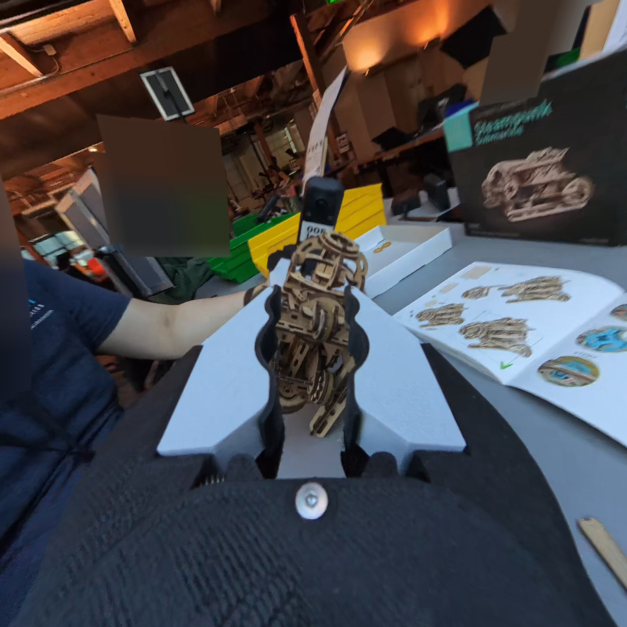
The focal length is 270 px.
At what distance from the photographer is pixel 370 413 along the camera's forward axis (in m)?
0.070

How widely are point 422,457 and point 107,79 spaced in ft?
19.095

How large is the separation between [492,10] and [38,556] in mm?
2282

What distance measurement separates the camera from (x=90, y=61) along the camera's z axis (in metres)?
3.647

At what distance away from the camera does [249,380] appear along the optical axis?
8.0cm

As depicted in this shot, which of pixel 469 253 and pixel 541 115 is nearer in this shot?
pixel 541 115

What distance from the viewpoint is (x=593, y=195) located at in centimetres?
27.2

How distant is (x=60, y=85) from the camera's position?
363.4 cm

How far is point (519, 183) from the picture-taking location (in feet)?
1.070

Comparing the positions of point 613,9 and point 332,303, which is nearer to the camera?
point 332,303

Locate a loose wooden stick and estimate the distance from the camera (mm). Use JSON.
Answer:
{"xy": [612, 563], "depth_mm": 121}

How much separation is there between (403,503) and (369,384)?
1.25 inches

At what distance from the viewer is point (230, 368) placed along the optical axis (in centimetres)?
8.5

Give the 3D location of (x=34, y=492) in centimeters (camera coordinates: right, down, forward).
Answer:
(-28.1, 18.1, 28.2)

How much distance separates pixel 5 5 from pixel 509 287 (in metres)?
4.355

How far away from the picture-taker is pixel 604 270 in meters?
0.263

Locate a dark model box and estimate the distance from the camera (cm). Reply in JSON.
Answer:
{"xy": [555, 167], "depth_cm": 28.6}

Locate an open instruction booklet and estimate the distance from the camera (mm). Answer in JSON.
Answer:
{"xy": [520, 319], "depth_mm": 242}

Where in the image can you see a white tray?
[407,252]

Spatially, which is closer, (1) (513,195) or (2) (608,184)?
(2) (608,184)

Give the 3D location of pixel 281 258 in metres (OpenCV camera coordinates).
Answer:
(-0.036, -0.061, 0.307)
